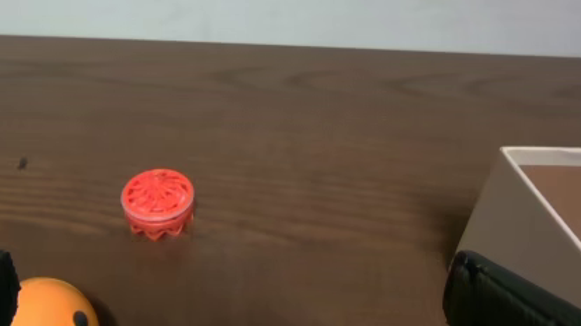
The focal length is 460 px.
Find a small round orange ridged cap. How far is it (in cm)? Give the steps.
Position in the image: (157, 192)
Edge pixels: (122, 204), (192, 204)
Span in the image = 192 − 122 = 70 px
Real span ≈ 4.9 cm
Depth = focal length × real span / span in the image = 460 × 4.9 / 70 = 32.2 cm
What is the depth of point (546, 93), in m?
0.517
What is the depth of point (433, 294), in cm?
28.7
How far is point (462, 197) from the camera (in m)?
0.365
